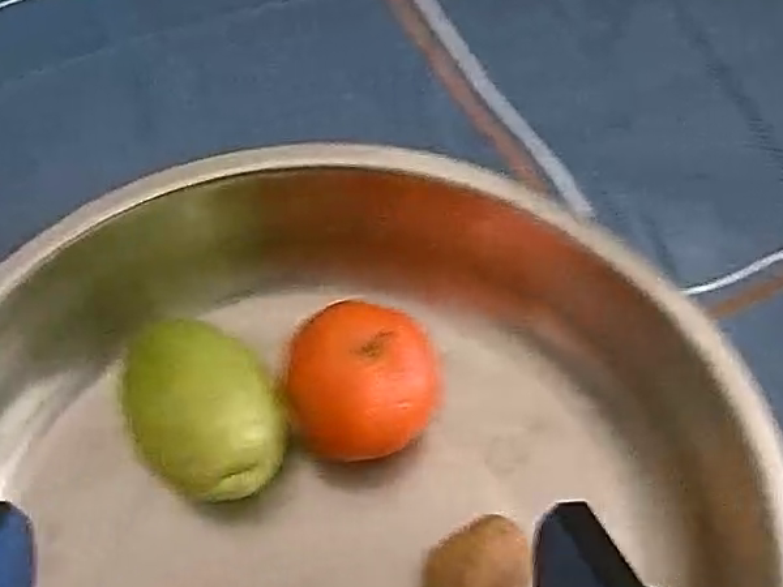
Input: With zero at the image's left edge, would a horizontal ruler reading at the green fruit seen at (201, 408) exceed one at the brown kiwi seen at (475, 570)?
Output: no
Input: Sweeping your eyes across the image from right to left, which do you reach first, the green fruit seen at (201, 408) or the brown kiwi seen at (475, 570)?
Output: the brown kiwi
